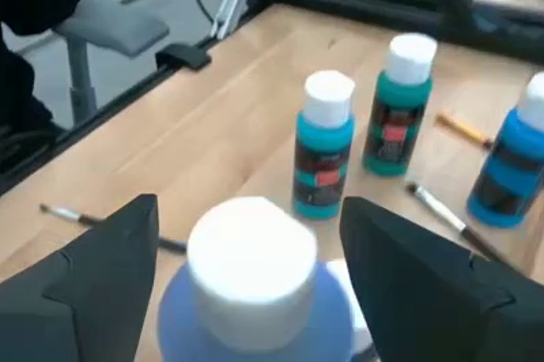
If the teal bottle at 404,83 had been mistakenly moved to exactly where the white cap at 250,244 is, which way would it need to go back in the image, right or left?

right

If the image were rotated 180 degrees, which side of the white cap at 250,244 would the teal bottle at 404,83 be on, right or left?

left

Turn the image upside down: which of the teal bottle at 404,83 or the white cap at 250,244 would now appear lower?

the teal bottle

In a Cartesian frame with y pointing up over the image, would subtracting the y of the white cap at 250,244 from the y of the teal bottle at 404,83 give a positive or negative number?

positive

